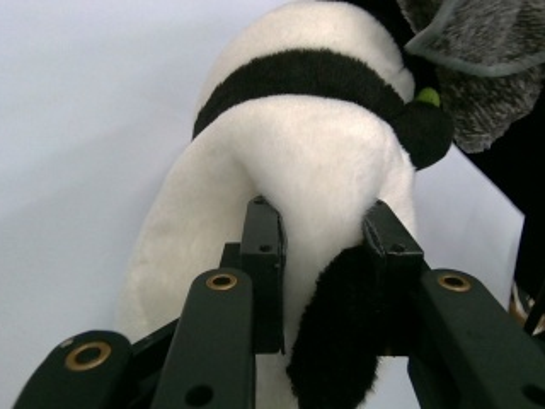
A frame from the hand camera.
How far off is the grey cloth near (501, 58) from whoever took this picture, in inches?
7.3in from the camera.
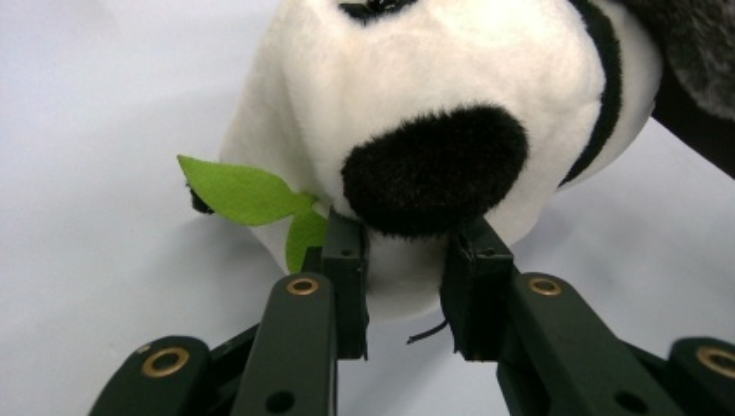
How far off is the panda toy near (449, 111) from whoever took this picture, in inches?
3.7in from the camera.
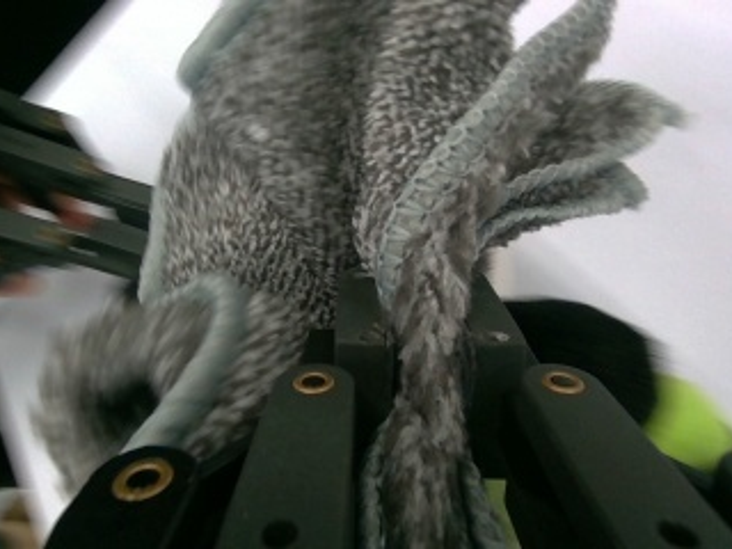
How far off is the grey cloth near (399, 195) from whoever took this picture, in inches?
3.5in from the camera.
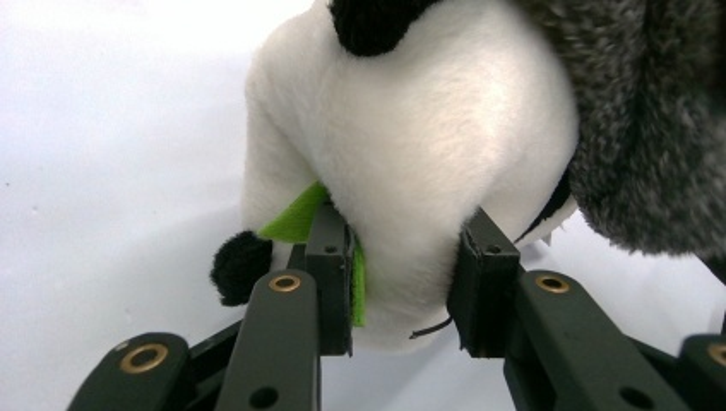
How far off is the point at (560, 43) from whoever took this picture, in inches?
4.0in from the camera.
